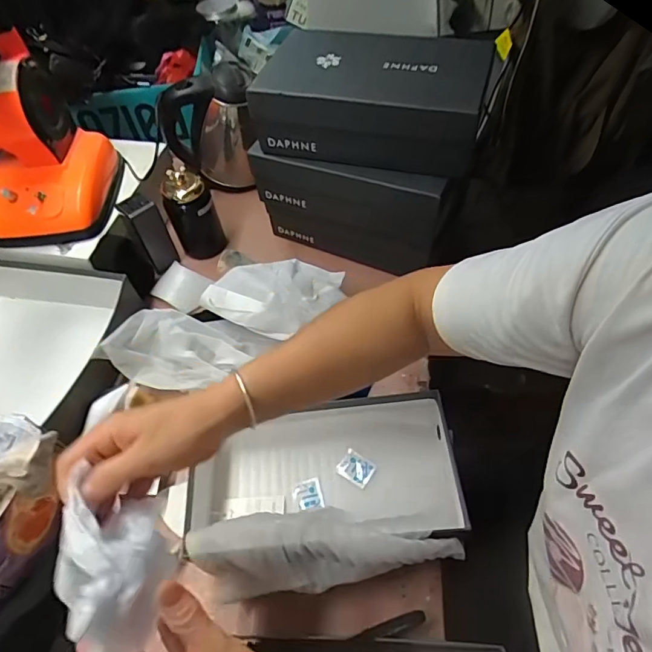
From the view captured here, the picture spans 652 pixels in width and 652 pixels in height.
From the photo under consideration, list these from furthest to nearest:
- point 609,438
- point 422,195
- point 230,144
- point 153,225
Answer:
point 230,144
point 153,225
point 422,195
point 609,438

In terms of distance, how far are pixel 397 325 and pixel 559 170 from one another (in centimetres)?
68.4

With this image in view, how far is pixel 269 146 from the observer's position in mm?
693

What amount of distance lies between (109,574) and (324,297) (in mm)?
457

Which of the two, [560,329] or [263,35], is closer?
[560,329]

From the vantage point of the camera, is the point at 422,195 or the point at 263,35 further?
the point at 263,35

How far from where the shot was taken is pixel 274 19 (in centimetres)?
113.9

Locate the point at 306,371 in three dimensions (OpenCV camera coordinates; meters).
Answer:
(-0.016, 0.039, 0.410)

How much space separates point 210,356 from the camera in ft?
2.178

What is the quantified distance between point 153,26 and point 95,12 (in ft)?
0.869

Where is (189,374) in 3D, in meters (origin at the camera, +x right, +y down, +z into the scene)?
(-0.189, 0.066, 0.659)

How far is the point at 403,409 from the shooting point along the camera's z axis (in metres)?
0.587

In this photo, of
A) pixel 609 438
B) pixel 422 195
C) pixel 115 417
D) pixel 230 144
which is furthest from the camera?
pixel 230 144

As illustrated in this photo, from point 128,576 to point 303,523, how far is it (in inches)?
7.84

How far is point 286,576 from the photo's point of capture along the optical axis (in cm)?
47.9

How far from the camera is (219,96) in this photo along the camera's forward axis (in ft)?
2.618

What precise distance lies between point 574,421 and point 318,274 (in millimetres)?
466

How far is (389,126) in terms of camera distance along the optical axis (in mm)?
597

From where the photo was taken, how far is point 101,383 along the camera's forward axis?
65.0cm

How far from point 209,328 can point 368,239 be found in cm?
28.1

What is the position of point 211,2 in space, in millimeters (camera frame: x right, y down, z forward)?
(-249, -703, 1036)

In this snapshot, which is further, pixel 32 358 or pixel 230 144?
pixel 230 144

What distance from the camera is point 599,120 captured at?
873 millimetres
